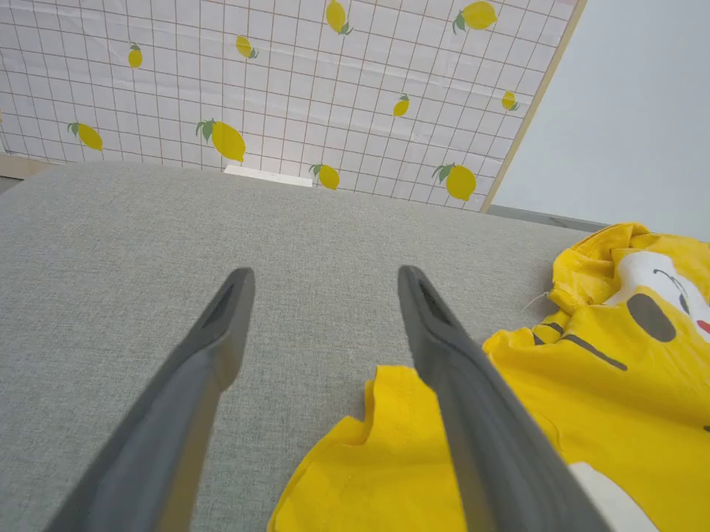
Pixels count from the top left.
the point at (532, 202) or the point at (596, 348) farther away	the point at (532, 202)
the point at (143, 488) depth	5.1 cm
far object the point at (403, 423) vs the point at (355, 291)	the point at (355, 291)
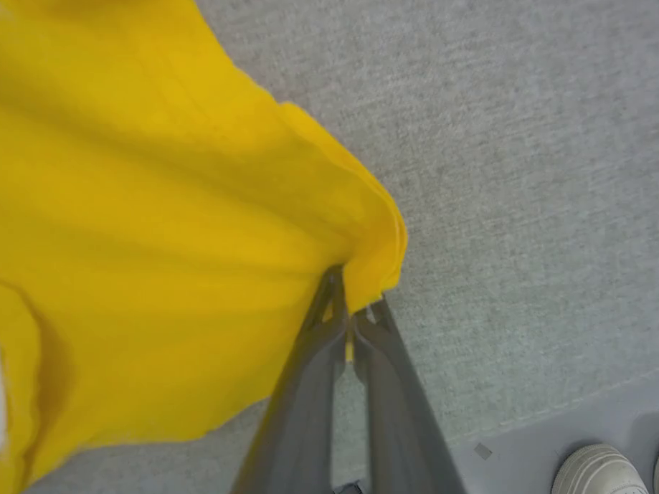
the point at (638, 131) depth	8.8 cm
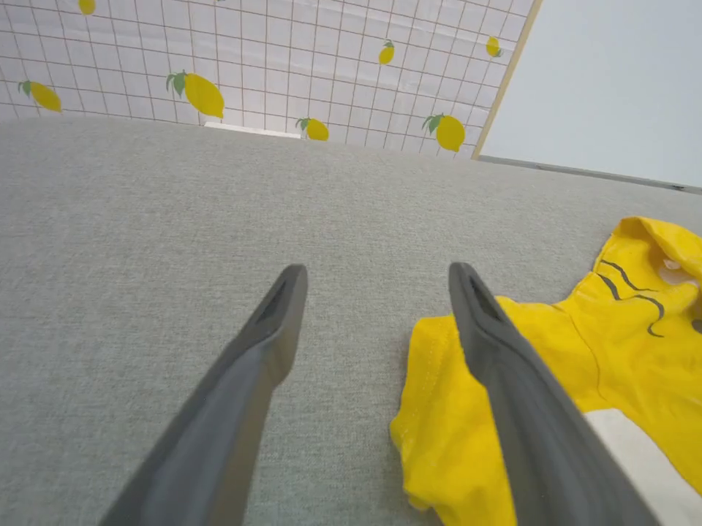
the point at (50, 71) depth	73.5 cm
